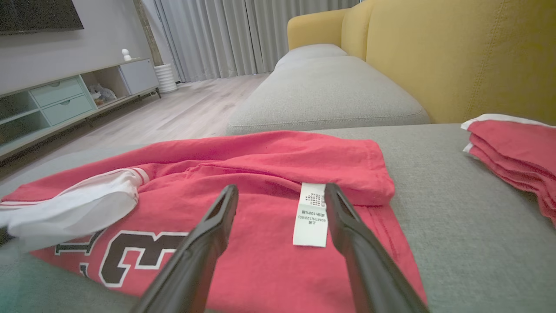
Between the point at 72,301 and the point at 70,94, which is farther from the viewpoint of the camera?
the point at 70,94

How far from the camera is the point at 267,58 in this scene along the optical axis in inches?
130.84

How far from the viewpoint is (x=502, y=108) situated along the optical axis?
417 mm

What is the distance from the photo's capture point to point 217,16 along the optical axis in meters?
3.095

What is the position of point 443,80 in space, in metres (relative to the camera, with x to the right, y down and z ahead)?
(0.394, -0.223, 0.497)

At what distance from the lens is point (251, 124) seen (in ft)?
1.878

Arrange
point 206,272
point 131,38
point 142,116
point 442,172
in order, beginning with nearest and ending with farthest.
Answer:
point 206,272, point 442,172, point 142,116, point 131,38

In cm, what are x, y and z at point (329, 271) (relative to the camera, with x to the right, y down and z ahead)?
(3.4, 6.5, 14.2)

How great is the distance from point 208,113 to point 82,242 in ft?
6.160

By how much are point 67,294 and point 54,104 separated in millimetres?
2247

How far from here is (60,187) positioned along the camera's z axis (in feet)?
0.760

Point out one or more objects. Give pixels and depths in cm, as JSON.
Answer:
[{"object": "garment", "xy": [269, 160], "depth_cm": 22.5}, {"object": "TV cabinet", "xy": [56, 100], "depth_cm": 161.6}]

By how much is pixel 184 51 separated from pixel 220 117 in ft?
8.144

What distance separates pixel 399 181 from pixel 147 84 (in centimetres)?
306.6

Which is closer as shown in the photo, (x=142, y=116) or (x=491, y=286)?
(x=491, y=286)

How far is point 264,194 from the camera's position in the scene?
0.193 metres

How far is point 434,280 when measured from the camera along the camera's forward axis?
0.140 m

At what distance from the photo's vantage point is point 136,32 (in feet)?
9.093
